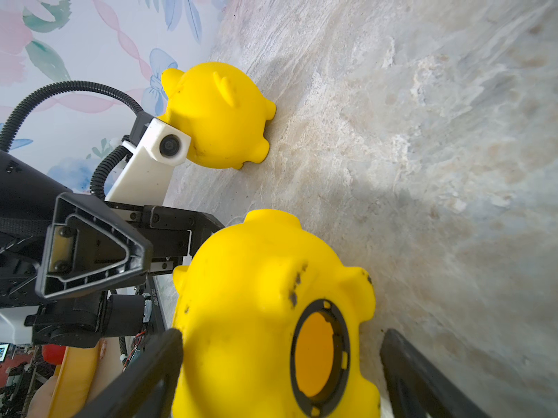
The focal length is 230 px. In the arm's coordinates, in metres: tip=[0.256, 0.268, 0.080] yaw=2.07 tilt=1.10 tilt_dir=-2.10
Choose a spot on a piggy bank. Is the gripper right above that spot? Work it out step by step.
Piggy bank: pixel (219, 108)
Spot straight below the gripper: (286, 342)
Offset right in the image ≈ -0.089 m
Offset up in the image ≈ 0.176 m
Image right, in the arm's axes = (cos(yaw), sin(yaw)) = (cos(2.07), sin(2.07)) = (-0.479, 0.878)
Image up, in the arm's axes = (-sin(yaw), cos(yaw)) = (-0.878, -0.479)
Move = offset right × image right + offset up × image up = -0.089 × (-0.479, 0.878) + 0.176 × (-0.878, -0.479) = (-0.112, -0.162) m
Target = tip + move = (0.256, 0.268) + (-0.112, -0.162) = (0.144, 0.106) m
Distance to move = √((-0.112)² + (-0.162)²) = 0.197 m
Lined up (within 0.02 m)? 0.197 ≥ 0.02, so no
